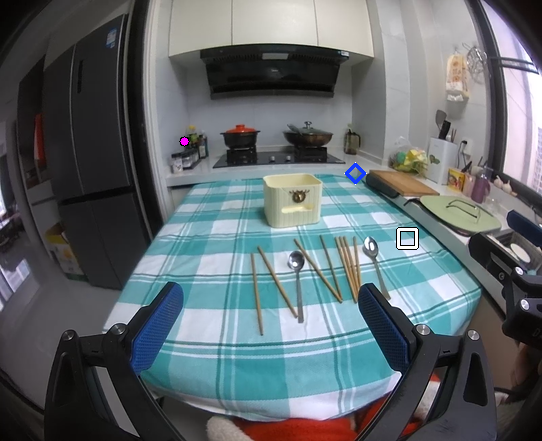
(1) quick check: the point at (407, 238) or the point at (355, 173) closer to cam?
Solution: point at (407, 238)
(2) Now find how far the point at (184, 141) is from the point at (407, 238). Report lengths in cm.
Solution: 132.9
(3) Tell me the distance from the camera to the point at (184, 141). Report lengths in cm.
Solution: 122.0
